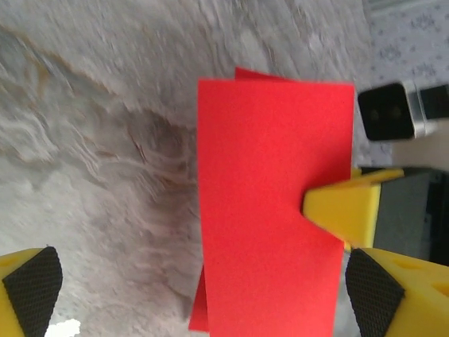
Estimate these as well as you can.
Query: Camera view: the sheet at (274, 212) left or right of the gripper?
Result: I'd say right.
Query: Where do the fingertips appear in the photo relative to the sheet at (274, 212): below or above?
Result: In the photo, the fingertips are below the sheet at (274, 212).
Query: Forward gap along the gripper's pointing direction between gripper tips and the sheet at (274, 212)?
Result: It's 73 mm.
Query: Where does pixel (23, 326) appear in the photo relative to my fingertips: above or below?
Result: Pixel (23, 326) appears below the fingertips in the photo.
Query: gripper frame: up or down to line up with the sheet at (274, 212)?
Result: The gripper should go down.
